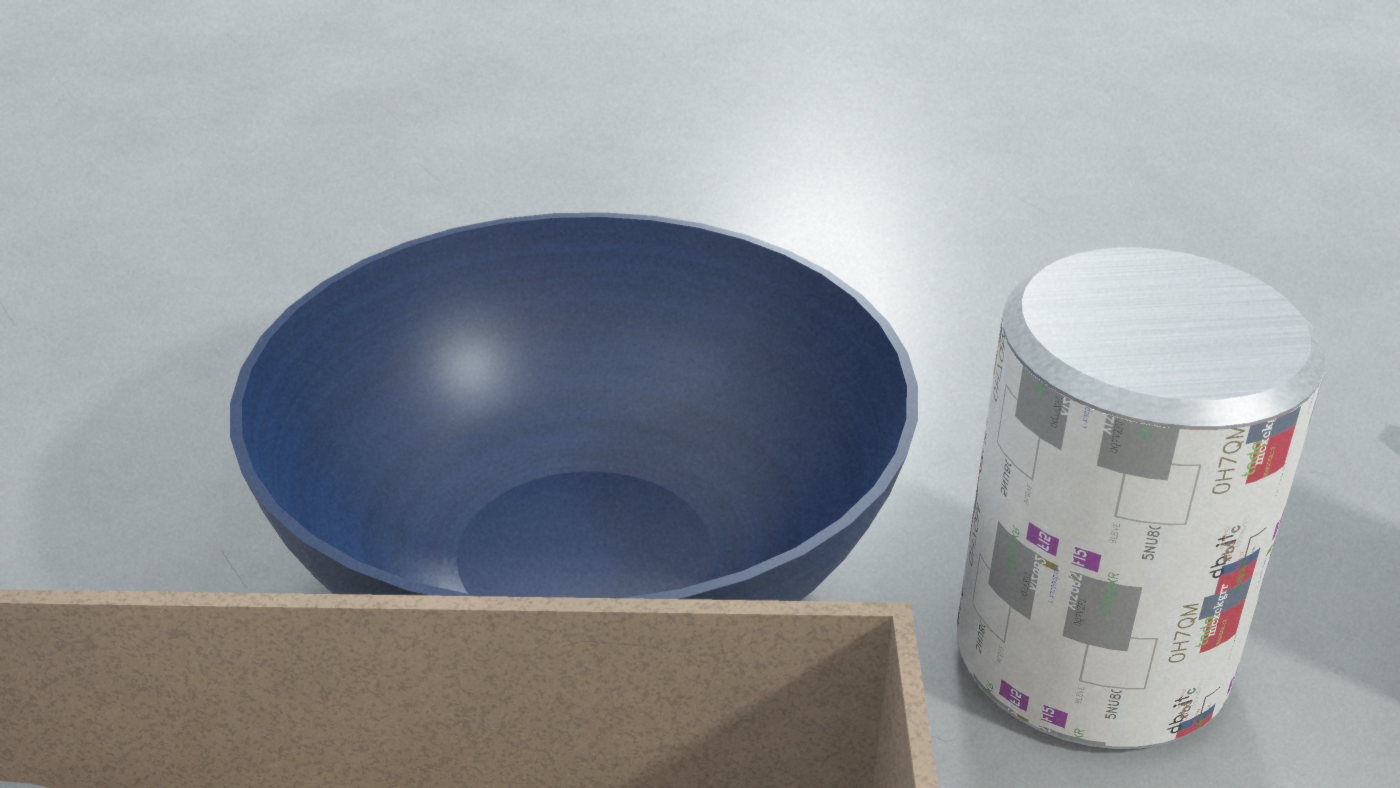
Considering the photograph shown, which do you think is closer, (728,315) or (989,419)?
(989,419)

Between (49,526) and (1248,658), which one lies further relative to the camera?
(49,526)

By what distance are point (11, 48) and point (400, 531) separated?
43.7 centimetres

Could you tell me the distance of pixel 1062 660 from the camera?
1.283 ft

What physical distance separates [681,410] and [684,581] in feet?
0.223

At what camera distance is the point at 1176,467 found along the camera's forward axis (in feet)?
1.148

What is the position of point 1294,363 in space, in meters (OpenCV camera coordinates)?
(0.134, -0.007, 0.356)

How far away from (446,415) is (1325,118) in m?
0.445

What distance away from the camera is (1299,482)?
1.637 feet

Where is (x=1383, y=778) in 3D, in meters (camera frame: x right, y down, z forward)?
(0.173, 0.097, 0.401)

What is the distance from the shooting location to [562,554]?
0.460 metres

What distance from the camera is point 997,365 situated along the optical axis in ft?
1.250

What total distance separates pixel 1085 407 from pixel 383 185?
380 mm

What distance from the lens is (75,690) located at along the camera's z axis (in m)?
0.353

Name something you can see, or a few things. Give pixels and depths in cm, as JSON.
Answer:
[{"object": "bowl", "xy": [576, 415], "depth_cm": 50.3}]

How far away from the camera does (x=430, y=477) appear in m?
0.478

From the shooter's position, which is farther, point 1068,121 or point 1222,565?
point 1068,121

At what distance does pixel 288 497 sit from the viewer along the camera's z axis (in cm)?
42.2
